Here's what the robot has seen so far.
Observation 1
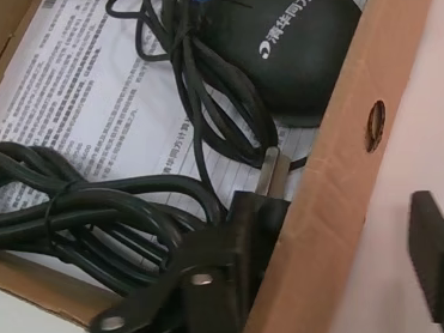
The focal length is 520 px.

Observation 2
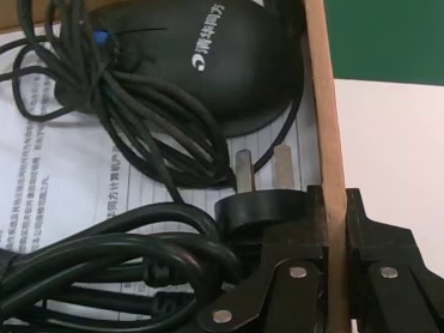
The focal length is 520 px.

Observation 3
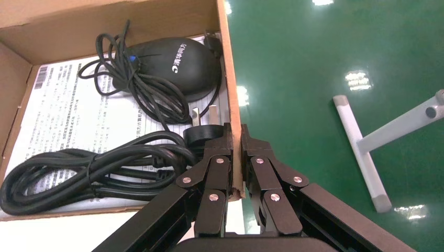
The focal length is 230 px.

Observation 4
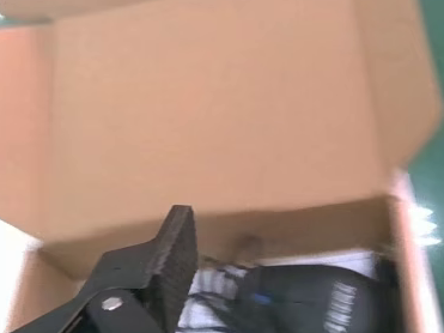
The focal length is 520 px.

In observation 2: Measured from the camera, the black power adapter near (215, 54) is 207 mm away.
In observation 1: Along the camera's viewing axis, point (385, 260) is 172 mm out.
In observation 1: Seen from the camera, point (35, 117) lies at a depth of 273 mm.
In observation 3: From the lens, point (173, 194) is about 92 mm away.
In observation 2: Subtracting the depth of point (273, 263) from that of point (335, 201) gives 22 mm.
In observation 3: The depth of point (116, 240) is 71 mm.
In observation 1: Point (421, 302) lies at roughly 161 mm from the camera.
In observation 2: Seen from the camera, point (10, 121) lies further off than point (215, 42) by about 56 mm.
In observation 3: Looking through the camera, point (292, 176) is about 102 mm away.
